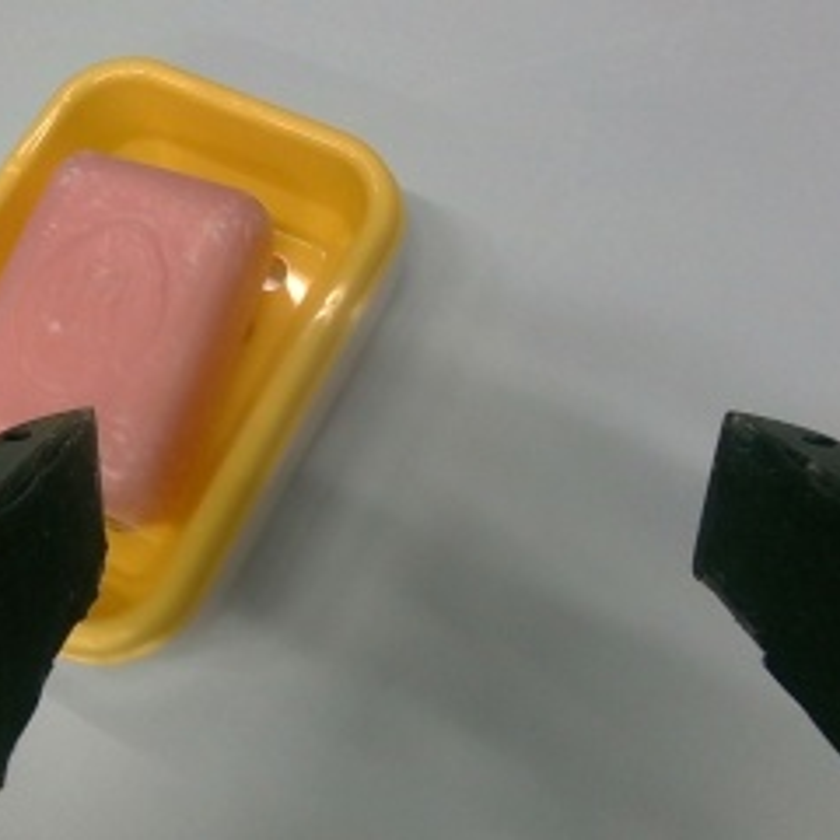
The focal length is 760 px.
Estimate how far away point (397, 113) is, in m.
0.221
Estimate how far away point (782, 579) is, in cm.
8.1
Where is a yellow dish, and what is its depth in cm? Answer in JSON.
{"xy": [138, 110], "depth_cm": 19.3}
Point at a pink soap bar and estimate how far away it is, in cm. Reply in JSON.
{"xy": [110, 323], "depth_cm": 15.7}
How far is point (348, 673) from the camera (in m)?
0.173
